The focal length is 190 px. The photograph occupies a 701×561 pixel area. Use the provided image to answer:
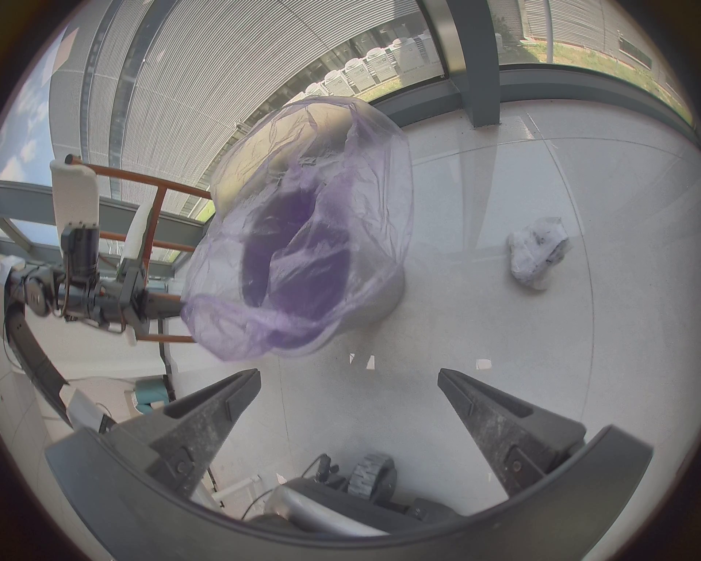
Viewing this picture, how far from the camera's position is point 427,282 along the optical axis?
351mm

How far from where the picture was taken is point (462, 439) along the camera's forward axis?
0.886 feet

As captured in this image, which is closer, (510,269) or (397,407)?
(510,269)

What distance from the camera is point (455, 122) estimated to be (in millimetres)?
325

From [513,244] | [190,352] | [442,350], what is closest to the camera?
[513,244]

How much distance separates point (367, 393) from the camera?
15.54 inches

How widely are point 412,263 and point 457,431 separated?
35.6cm

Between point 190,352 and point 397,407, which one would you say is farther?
point 190,352

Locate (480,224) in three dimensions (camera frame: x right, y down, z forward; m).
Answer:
(0.246, -0.106, 0.301)

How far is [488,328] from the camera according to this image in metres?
0.28

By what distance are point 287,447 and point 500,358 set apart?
72.5cm

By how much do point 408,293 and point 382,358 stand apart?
0.486ft

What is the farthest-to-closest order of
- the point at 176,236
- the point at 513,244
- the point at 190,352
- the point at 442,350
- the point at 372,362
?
the point at 190,352
the point at 176,236
the point at 372,362
the point at 442,350
the point at 513,244

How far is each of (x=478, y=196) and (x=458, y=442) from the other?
490mm

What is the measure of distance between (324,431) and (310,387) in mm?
138

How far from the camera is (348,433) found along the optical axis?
408 millimetres

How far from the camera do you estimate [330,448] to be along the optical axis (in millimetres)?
433

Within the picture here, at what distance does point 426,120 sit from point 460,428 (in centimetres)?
69.8

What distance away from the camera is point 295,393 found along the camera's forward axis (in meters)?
0.52

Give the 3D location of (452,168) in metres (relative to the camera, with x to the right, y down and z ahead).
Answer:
(0.220, -0.239, 0.333)

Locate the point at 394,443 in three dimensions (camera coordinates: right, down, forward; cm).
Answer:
(10.5, 36.8, 34.3)

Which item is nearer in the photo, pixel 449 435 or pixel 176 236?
pixel 449 435

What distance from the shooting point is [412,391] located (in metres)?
0.34
